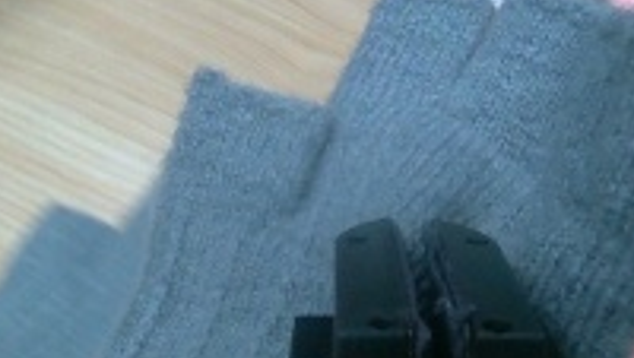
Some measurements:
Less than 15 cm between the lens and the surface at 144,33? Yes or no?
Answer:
No.
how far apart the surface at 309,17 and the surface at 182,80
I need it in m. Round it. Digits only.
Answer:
0.07
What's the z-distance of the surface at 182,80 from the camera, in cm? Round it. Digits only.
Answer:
32
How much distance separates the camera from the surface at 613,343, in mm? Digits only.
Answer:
90
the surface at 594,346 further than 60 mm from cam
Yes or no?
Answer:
Yes.
